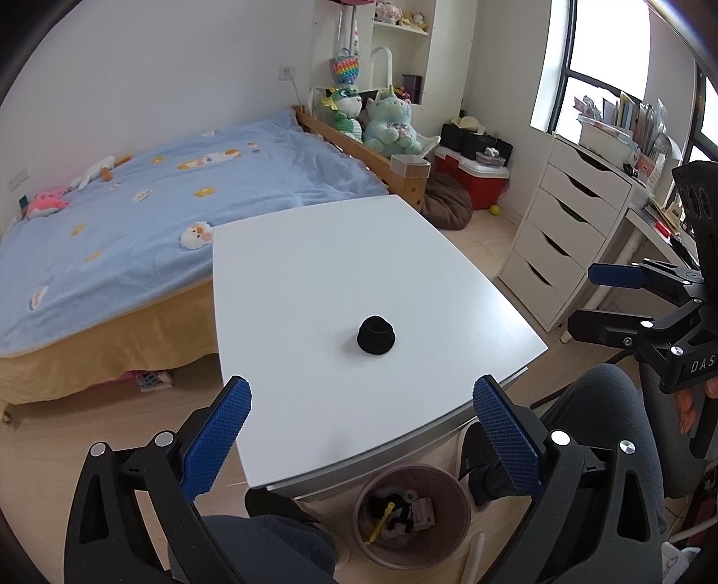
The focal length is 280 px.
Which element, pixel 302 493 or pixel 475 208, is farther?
pixel 475 208

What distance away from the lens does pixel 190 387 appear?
684 millimetres

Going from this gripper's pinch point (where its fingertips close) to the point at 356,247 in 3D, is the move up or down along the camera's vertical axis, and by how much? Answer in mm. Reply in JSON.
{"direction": "up", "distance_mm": 113}

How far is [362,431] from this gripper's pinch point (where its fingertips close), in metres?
0.106

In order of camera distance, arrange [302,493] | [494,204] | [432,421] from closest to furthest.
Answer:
[432,421] → [302,493] → [494,204]

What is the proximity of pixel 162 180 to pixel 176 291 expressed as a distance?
64.9cm

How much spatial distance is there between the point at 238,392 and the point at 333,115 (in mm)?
1276

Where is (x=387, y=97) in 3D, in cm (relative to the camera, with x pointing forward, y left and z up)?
(111.2, -12.5, 104.9)

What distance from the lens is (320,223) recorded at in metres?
0.414

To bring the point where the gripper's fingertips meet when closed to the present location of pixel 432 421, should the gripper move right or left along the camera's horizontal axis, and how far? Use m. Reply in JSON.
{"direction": "right", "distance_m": 0.063}

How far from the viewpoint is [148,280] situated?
41.7 cm

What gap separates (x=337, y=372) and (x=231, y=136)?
132.1cm

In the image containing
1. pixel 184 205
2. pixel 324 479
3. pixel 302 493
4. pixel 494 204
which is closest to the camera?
pixel 324 479

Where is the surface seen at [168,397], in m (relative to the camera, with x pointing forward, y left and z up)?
(0.646, 0.584, -0.278)

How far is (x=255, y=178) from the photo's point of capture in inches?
28.36

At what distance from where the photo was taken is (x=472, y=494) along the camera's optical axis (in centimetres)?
48.2

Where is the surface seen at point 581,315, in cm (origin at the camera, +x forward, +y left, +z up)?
(11.4, -11.8, -0.6)

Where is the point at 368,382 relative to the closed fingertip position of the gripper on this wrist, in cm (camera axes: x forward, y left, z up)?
(11.1, -0.5, -3.6)

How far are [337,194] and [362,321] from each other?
1.162ft

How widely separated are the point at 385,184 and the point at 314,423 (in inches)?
21.10

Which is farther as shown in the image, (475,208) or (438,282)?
(475,208)

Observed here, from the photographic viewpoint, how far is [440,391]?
9.45 inches

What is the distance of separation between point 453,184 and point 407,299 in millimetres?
1405

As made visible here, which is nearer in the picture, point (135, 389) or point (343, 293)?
point (343, 293)

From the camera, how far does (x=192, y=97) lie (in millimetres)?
896

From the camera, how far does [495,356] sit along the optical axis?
27.0cm

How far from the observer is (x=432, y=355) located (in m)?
0.267
